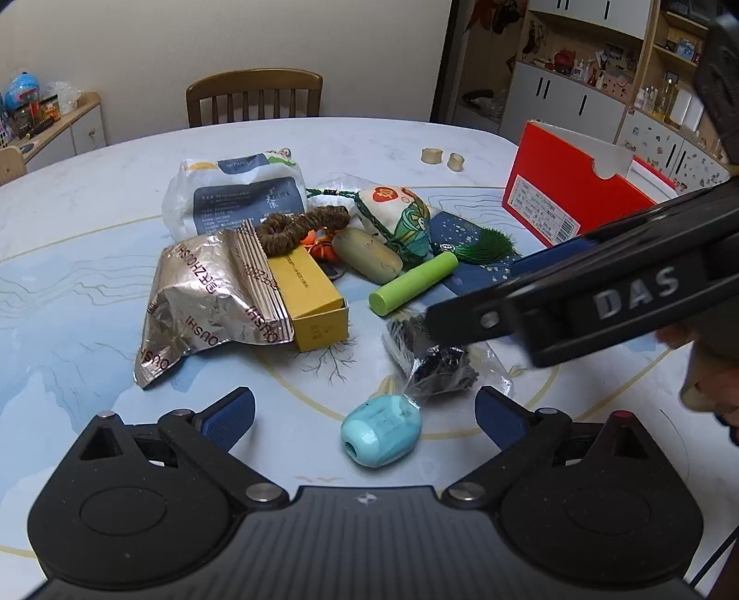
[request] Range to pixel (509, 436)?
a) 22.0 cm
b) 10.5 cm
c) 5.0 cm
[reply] b) 10.5 cm
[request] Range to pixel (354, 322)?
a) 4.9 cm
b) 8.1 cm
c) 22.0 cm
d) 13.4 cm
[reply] c) 22.0 cm
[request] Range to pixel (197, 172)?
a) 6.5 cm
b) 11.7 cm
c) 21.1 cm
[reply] c) 21.1 cm
